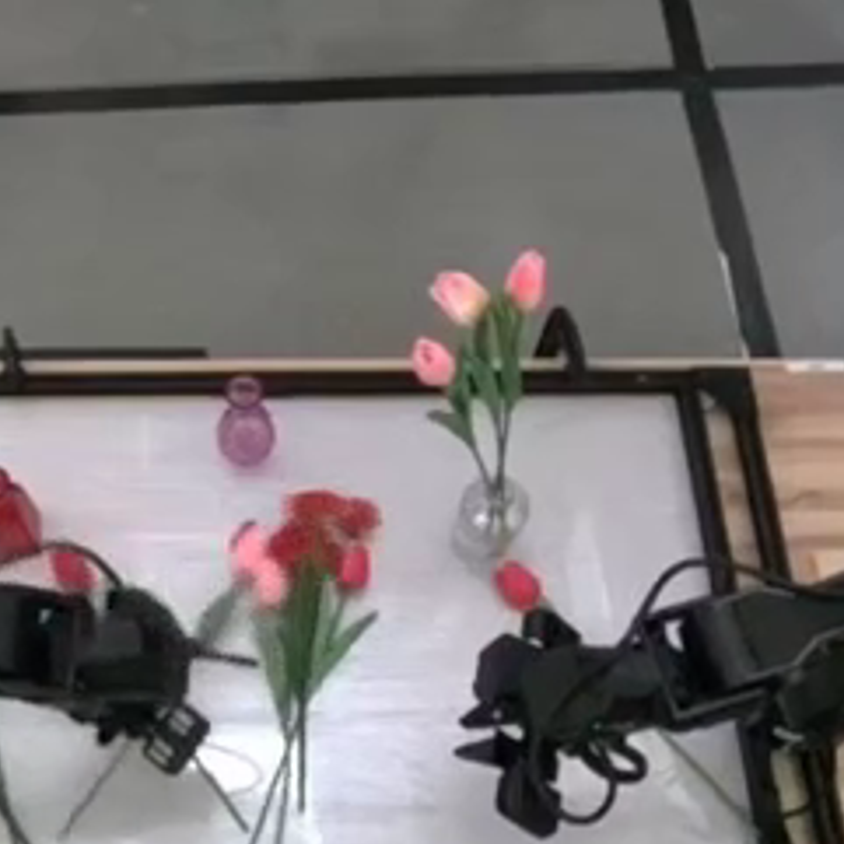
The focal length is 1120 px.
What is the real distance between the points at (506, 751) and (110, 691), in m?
0.306
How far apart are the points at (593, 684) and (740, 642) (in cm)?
10.2
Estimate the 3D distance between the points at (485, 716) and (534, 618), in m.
0.095
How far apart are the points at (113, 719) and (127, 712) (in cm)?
1.3
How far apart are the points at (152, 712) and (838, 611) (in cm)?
51.6
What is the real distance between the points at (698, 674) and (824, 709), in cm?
20.5
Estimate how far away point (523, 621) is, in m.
0.908
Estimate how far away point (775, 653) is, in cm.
72.3
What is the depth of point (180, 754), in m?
0.897
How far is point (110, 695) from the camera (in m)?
0.822
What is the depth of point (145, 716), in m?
0.923
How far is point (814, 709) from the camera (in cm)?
89.2
